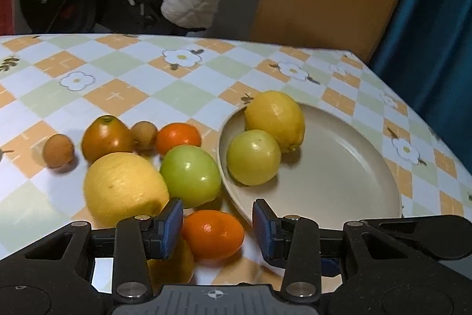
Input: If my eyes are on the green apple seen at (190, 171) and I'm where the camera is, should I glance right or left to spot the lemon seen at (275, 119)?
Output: right
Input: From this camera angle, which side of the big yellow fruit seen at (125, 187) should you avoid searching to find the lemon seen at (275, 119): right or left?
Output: left
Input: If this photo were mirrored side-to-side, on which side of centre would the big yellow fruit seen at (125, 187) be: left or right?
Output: right
